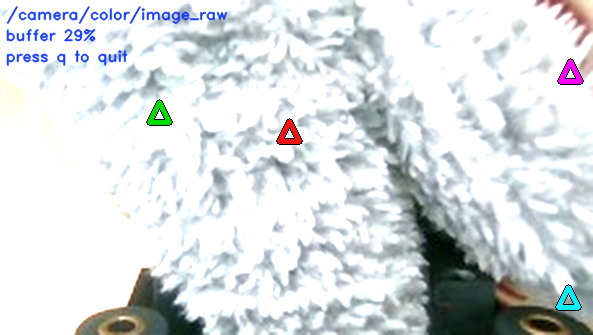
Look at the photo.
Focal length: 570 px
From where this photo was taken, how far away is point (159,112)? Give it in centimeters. In camera coordinates, point (159,112) has a depth of 6.9 cm.
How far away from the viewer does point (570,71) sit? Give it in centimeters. Looking through the camera, point (570,71) is about 7.1 cm away.
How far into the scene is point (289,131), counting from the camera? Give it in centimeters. From the lens, point (289,131) is about 7.0 cm away.
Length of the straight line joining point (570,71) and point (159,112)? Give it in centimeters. The estimated distance from point (159,112) to point (570,71) is 5.0 cm.
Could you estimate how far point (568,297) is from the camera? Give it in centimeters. As far as I can tell, point (568,297) is 7.7 cm from the camera.
